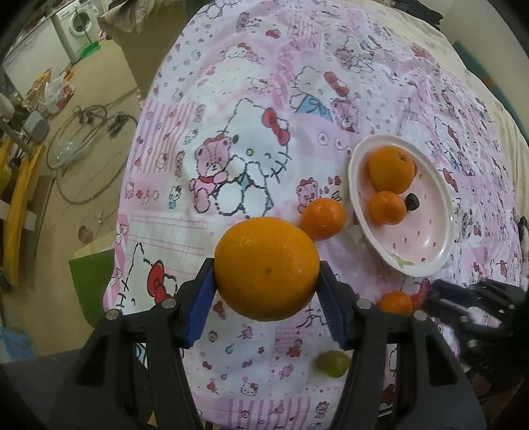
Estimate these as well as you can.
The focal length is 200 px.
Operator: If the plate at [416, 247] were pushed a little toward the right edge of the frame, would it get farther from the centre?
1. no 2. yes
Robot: 2.
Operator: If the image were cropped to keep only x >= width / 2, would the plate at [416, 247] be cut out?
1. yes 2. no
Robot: 2.
